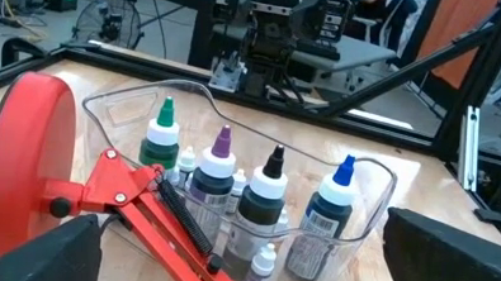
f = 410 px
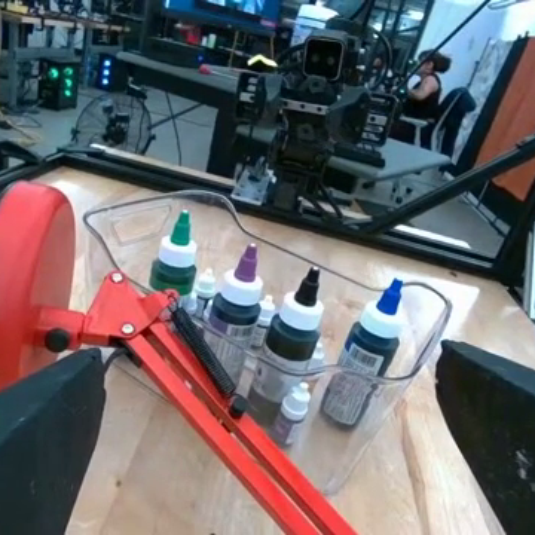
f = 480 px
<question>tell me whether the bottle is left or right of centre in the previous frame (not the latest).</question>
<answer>Right.</answer>
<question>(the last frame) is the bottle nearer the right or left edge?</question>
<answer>Right.</answer>
